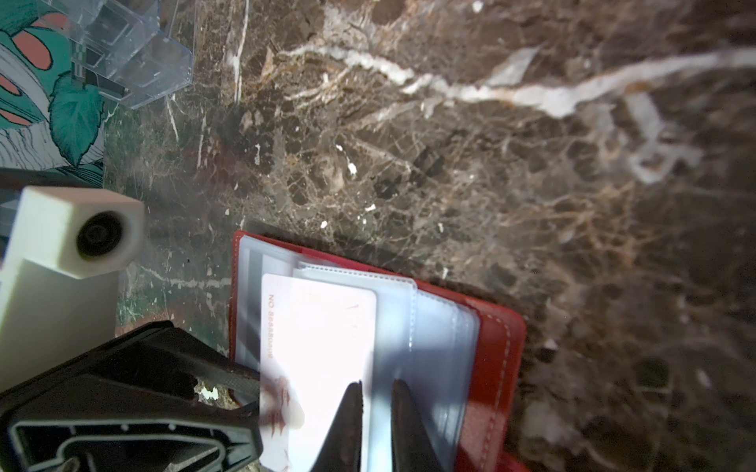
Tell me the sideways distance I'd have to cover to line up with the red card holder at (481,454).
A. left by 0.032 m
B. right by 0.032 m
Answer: B
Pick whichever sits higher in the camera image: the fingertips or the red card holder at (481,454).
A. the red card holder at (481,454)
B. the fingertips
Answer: B
